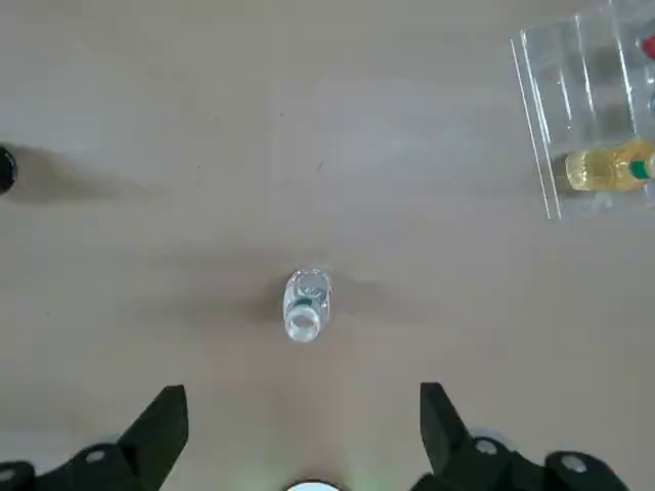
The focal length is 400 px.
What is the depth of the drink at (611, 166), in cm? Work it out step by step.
Actual span: about 5.9 cm
Edge pixels: (607, 147), (617, 190)
Apparent span = sqrt((617 - 607)^2 + (190 - 147)^2) = 44 px
Depth = focal length * actual span / apparent span = 400 * 5.9 / 44 = 53.6 cm
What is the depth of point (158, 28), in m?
0.603
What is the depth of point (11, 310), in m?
0.674
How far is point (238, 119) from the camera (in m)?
0.621
